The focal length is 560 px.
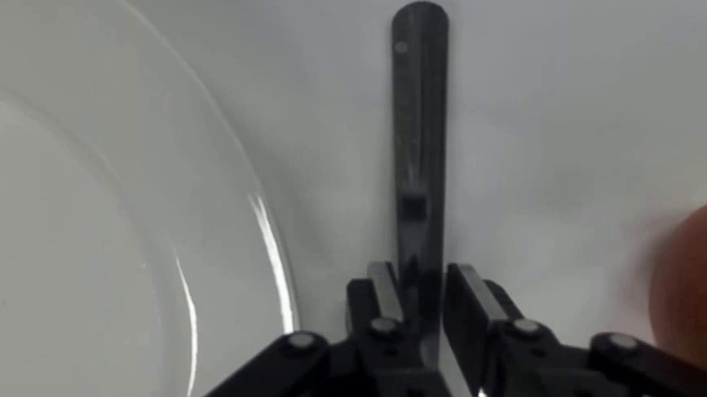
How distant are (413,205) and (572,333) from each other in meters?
0.065

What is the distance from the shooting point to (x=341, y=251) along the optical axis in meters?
0.174

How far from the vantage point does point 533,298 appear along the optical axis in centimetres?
17.6

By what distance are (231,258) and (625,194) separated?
0.118 m

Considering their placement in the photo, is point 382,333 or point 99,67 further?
point 99,67

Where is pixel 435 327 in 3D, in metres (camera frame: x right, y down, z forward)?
(0.025, 0.040, 0.175)

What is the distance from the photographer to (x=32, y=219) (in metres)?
0.173

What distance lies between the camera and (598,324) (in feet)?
0.576

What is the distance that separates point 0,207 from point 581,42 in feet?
0.608

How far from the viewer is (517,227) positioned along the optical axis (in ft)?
0.570

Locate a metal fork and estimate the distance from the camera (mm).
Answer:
[421, 104], 162 mm

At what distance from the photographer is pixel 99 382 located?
0.178 m

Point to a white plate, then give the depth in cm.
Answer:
(227, 186), 16.2 cm

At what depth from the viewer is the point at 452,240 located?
175 millimetres

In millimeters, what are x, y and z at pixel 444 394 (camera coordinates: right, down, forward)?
(15, 33, 92)

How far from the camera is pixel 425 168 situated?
0.164m

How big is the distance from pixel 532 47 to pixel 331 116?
0.061 m
